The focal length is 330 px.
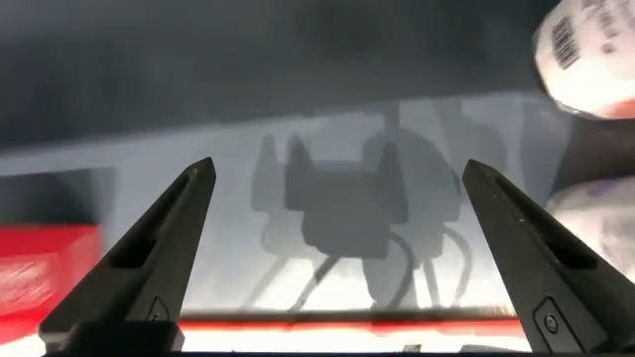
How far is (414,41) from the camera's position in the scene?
221mm

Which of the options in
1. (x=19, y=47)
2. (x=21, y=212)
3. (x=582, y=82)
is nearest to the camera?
(x=582, y=82)

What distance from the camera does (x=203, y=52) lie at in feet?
0.81

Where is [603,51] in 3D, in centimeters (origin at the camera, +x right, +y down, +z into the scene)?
(13.8, -6.5, 15.6)

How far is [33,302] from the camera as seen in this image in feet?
0.59

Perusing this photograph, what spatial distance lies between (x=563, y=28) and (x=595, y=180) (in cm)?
9.0

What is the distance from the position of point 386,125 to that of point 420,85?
0.04 meters

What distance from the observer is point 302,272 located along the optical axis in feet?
0.69

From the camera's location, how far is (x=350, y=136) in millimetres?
221

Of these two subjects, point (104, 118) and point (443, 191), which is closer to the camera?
point (443, 191)

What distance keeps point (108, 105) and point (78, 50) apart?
2.37 inches

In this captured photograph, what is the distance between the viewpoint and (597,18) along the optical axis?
156 millimetres

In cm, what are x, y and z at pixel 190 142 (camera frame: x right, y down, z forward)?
(-9.4, -3.1, 23.8)

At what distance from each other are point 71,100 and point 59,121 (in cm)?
2.0

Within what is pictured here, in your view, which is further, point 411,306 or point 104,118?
point 104,118

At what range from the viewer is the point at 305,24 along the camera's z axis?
23.5 cm

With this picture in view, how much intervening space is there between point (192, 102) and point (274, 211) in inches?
4.13

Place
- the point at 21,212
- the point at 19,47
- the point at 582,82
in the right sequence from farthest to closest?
the point at 19,47
the point at 21,212
the point at 582,82

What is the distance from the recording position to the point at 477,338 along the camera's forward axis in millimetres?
193

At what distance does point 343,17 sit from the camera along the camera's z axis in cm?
23.1

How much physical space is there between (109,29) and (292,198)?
0.684ft

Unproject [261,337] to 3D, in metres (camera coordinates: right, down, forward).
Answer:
(-0.037, 0.099, 0.209)
